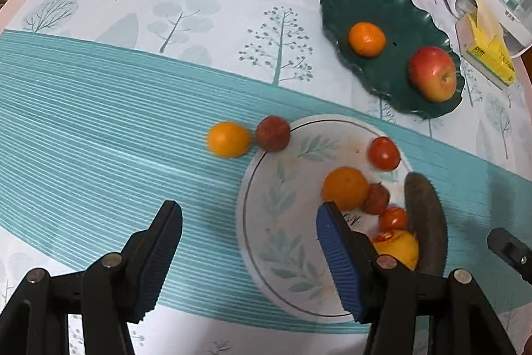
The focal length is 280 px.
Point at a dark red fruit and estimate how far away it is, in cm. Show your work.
Position in the image: (273, 133)
Edges: (272, 115), (272, 152)
Apparent size = 152 − 115 = 37 px
Real size ≈ 3.2 cm
Depth = focal length × real size / apparent size = 280 × 3.2 / 37 = 24.2 cm
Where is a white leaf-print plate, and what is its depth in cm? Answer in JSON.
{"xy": [279, 237], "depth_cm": 22.8}
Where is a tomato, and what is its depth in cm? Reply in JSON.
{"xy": [383, 153], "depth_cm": 24.6}
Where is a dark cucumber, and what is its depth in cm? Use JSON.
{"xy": [427, 224], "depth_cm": 20.4}
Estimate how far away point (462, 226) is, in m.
0.252
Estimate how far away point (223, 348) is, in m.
0.183
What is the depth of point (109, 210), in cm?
21.5
